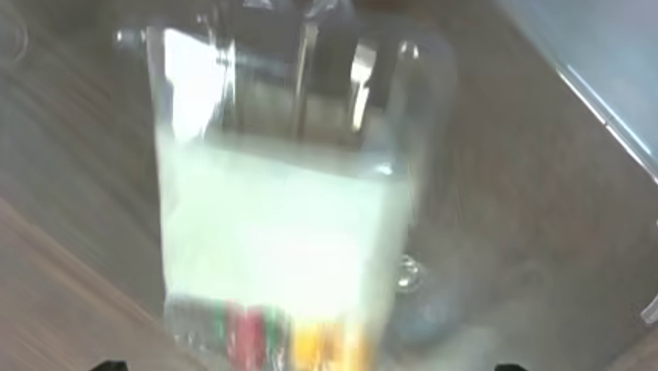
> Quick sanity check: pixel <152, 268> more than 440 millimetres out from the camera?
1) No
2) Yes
1
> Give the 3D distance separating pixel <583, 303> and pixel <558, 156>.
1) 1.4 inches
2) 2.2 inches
2
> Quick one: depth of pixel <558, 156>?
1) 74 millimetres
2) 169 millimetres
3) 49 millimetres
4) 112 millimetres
2
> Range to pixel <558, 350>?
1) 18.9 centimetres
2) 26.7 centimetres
1
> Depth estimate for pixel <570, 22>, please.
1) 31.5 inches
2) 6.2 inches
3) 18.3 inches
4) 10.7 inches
2
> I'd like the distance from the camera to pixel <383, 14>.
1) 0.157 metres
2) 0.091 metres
1
